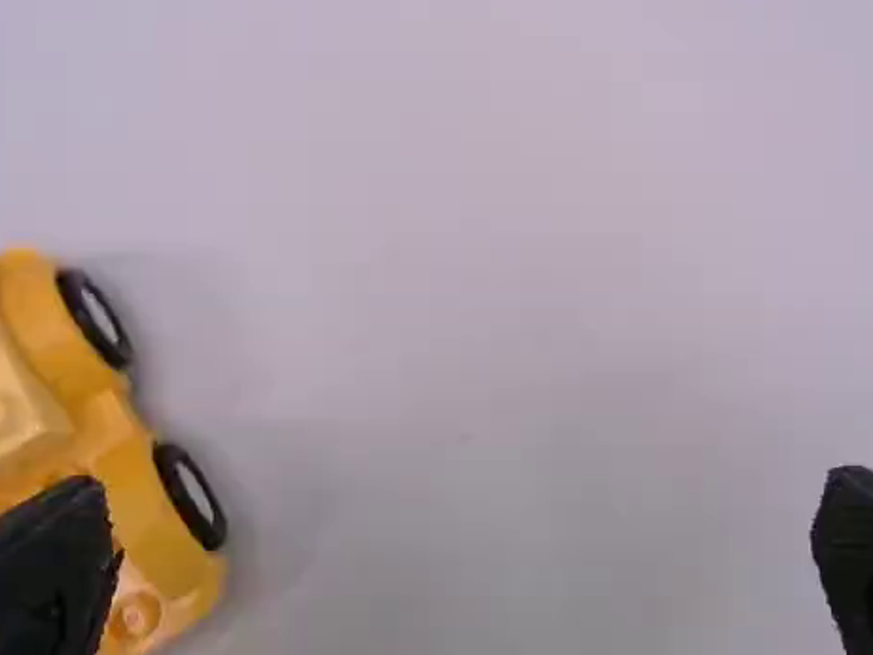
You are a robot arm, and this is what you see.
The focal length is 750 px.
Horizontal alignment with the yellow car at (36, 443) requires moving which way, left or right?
Left, judging by the image.
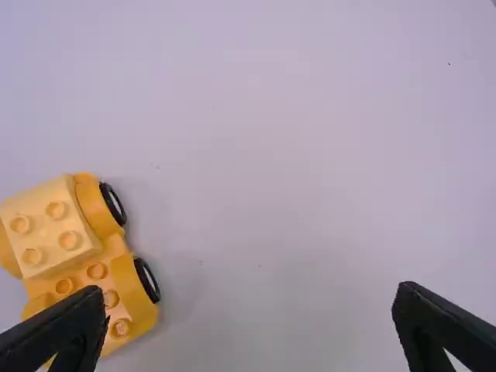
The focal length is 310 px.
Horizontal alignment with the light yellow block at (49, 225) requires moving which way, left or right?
Left, judging by the image.
